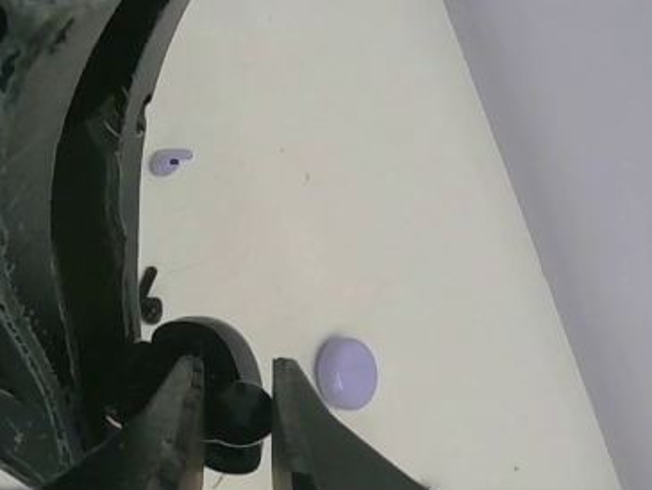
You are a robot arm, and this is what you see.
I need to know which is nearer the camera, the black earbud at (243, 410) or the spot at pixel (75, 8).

Should be the spot at pixel (75, 8).

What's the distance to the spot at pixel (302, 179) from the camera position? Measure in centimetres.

Estimated at 49.6 cm.

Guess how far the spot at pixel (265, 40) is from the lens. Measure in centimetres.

Roughly 49.6 cm.

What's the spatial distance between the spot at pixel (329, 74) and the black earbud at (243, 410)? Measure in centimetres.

My estimate is 43.6 cm.

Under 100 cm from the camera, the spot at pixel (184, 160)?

yes

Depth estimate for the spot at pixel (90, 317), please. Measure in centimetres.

About 15.2 cm.

